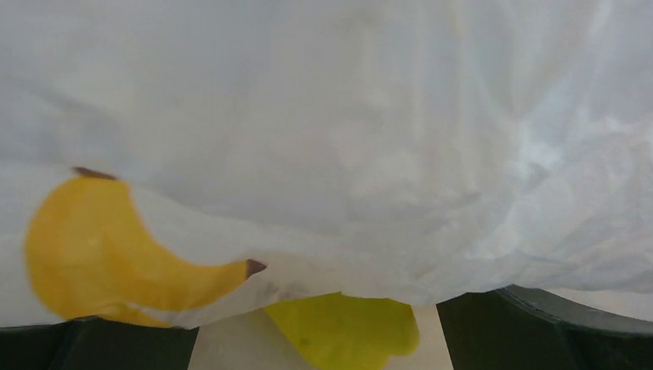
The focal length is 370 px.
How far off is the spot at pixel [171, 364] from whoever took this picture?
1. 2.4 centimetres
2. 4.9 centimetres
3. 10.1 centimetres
3
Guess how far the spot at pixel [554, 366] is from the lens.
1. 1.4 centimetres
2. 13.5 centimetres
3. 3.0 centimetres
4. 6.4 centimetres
4
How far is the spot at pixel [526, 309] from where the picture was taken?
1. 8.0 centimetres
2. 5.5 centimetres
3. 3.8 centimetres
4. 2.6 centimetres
1
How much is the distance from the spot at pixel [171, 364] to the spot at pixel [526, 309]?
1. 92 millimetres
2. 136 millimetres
1
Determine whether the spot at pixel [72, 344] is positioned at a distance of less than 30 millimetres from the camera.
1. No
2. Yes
1
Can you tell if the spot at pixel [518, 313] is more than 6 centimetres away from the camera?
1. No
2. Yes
2
